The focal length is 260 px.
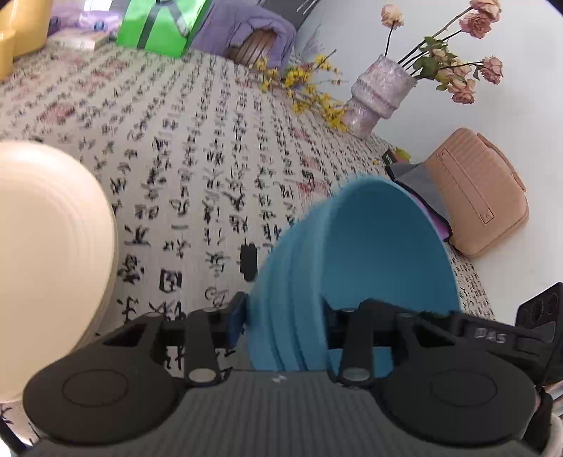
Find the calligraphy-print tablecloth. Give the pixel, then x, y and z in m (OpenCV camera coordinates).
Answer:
(197, 168), at (-0.092, -0.073, 0.275)

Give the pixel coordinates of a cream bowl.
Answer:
(45,253)

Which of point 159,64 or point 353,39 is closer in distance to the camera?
point 159,64

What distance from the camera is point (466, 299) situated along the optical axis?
1.451 feet

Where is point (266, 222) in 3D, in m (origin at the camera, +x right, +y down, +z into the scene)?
(-0.015, -0.012, 0.278)

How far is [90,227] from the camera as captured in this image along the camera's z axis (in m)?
0.15

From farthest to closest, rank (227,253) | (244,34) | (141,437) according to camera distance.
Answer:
(244,34) > (227,253) > (141,437)

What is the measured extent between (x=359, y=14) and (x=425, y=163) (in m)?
1.62

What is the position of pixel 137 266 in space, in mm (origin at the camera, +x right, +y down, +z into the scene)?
(-107, 24, 175)

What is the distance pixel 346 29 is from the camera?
1.52 metres

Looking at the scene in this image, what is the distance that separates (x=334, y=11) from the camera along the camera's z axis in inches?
67.62

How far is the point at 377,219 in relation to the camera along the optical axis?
203mm

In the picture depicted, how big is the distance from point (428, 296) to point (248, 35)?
48.89 inches

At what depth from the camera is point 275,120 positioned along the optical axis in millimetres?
464

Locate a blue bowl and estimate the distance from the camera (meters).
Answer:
(369, 246), 0.212 meters

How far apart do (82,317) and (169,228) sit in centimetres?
11.4

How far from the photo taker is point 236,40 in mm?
933

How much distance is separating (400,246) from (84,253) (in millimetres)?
243

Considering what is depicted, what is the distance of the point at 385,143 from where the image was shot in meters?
0.86

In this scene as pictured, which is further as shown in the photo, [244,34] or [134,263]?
[244,34]
